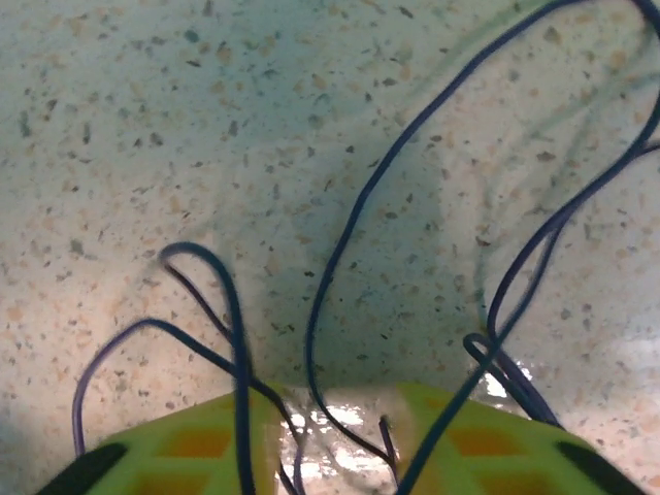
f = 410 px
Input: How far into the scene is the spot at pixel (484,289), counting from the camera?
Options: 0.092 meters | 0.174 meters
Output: 0.092 meters
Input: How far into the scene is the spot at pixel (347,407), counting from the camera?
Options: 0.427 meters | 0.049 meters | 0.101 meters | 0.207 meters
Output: 0.101 meters
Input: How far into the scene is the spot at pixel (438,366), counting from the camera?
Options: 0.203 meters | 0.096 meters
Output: 0.096 meters
